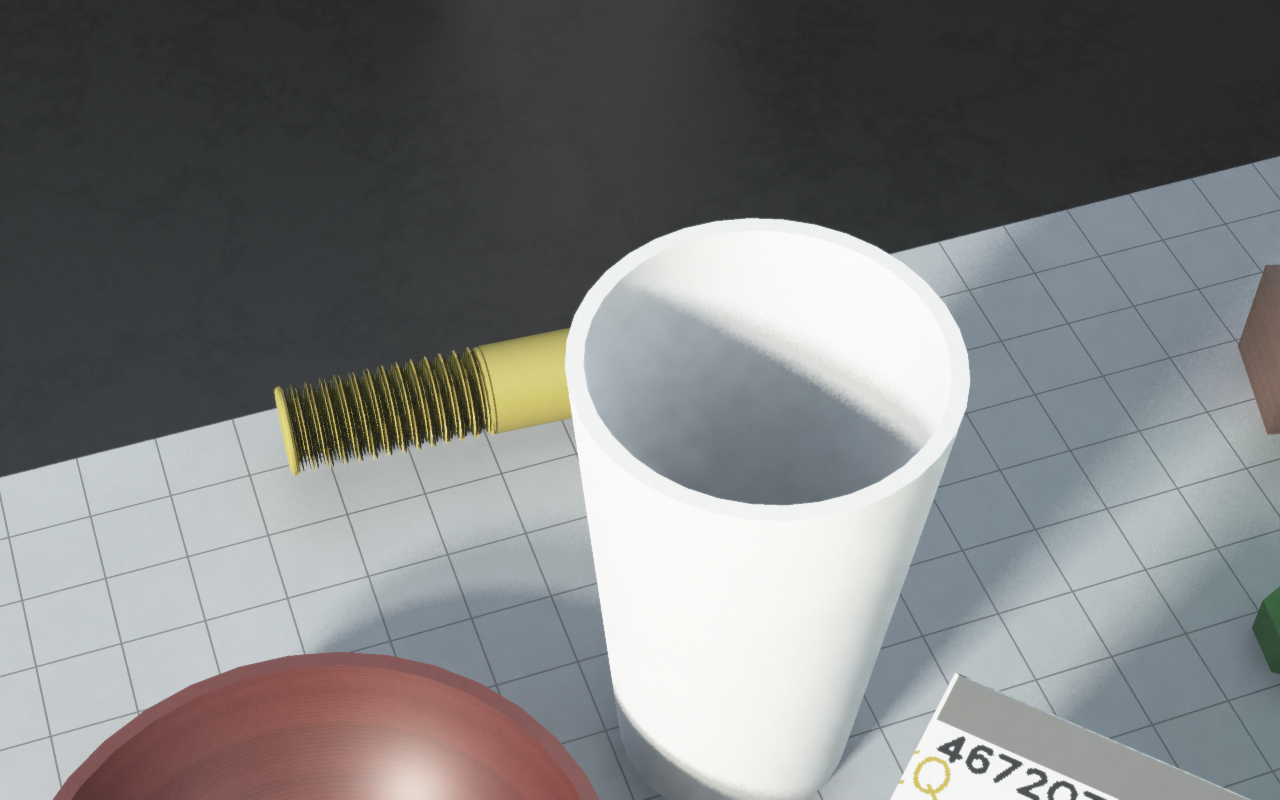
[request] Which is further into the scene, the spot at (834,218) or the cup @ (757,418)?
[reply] spot at (834,218)
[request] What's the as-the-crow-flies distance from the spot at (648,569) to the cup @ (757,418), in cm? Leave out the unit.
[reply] 5.7
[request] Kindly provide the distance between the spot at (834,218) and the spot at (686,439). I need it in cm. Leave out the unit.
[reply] 130.3
